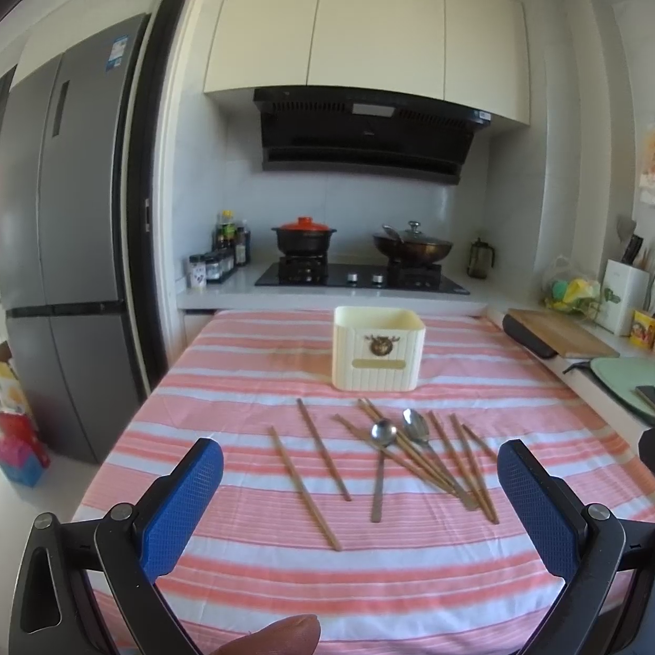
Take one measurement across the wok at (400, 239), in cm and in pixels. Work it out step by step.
Real size ≈ 29.1 cm
Endpoints: (374, 234), (449, 251)
Apparent size = √((449 - 374)² + (251 - 234)²) = 77 px
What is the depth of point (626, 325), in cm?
85.1
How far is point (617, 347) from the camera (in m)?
0.769
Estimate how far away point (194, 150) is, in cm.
87.4
